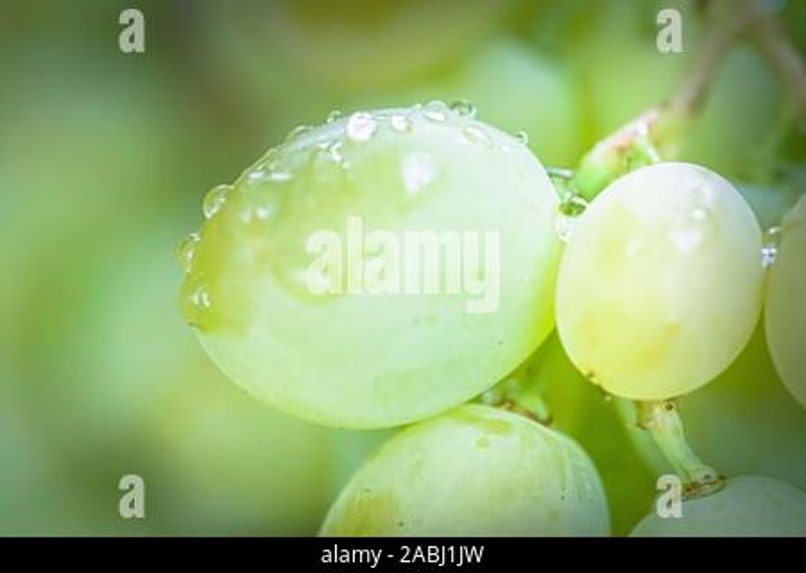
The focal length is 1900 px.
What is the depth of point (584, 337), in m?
0.12
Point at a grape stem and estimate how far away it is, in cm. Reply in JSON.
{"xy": [677, 448], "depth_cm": 12.3}
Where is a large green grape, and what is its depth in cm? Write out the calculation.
Location: (339, 298)
Edge pixels: (192, 323), (554, 212)
Apparent size = sqrt((554 - 192)^2 + (323 - 212)^2) = 379 px
True size ≈ 2.4 cm
Distance from the camera = focal length * true size / apparent size = 1900 * 2.4 / 379 = 12.0 cm
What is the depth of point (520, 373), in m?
0.12
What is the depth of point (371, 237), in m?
0.12
